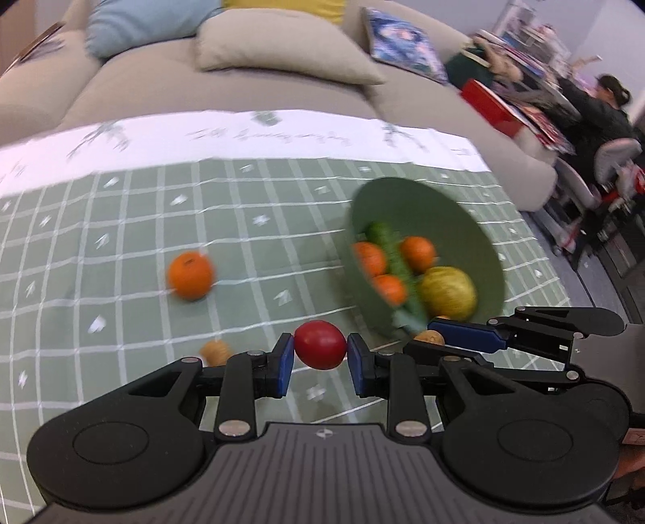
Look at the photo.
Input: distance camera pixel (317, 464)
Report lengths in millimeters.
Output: 50 millimeters
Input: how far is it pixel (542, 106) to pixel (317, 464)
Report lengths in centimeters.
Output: 183.3 centimeters
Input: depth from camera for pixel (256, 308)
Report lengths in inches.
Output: 11.1 inches
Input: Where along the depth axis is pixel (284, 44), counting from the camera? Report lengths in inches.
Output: 21.2 inches
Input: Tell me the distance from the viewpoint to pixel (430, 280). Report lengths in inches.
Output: 12.1 inches
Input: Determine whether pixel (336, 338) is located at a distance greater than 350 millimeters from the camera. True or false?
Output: false
